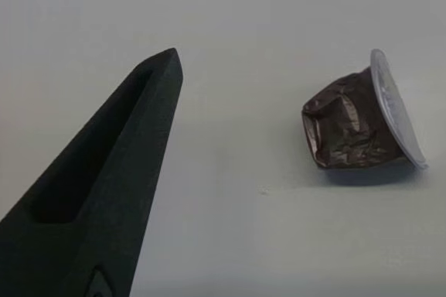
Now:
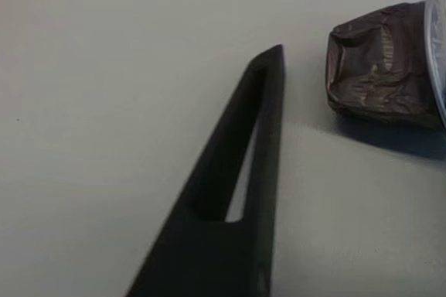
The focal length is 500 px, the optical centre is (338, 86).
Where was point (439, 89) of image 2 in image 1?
[402, 139]
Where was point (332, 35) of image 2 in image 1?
[304, 112]
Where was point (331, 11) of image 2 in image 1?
[292, 82]
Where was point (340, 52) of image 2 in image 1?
[314, 125]
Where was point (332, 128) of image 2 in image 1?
[326, 183]
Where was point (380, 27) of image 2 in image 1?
[341, 97]
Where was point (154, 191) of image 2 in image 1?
[199, 284]
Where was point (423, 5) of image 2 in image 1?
[370, 72]
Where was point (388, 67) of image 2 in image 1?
[357, 129]
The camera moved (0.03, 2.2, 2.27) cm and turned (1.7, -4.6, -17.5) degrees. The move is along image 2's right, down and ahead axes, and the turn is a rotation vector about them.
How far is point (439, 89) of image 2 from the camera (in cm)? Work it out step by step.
Match in image 1: (402, 139)
Lens distortion: small
Corrected for the turn = (402, 139) rotated by (-1.7, 4.6, 17.5) degrees = (421, 178)
Shift in y = 178 − 89 = 89 px
Pixels from centre = 178 − 86 = 92 px
Depth = (focal length × move down − pixels from centre × move ahead) / shift = (500 × 2.2 − 92 × 2.27) / 89 = (1100 − 208.84) / 89 = 891.16 / 89 = 10.0 cm
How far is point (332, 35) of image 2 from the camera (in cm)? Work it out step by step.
Match in image 1: (304, 112)
Lens distortion: small
Corrected for the turn = (304, 112) rotated by (-1.7, 4.6, 17.5) degrees = (335, 121)
Shift in y = 121 − 35 = 86 px
Pixels from centre = 121 − 86 = 35 px
Depth = (focal length × move down − pixels from centre × move ahead) / shift = (500 × 2.2 − 35 × 2.27) / 86 = (1100 − 79.45) / 86 = 1020.55 / 86 = 11.9 cm
